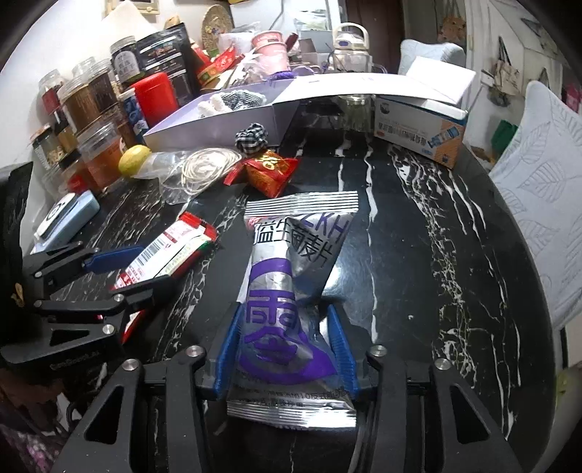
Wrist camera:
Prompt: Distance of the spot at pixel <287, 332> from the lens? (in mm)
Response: 83mm.

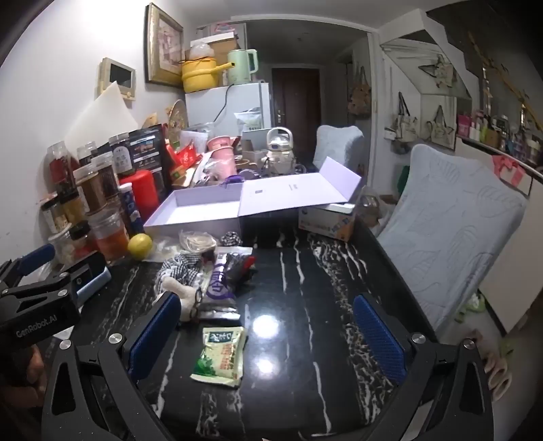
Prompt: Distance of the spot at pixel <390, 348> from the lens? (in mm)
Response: 64mm.

